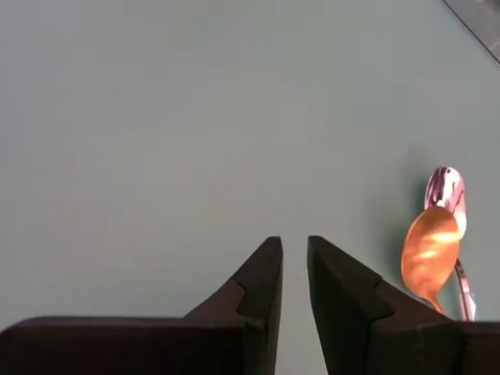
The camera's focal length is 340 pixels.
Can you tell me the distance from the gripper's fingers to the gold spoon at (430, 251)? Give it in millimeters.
I'd put it at 106 mm.
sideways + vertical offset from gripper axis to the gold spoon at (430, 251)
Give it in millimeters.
It's 79 mm right and 35 mm down.
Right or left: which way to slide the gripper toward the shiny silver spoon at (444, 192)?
Looks like right.
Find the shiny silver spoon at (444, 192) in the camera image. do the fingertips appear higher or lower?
In the camera image, the fingertips appear lower than the shiny silver spoon at (444, 192).
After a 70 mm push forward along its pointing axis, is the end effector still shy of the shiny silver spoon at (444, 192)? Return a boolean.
True
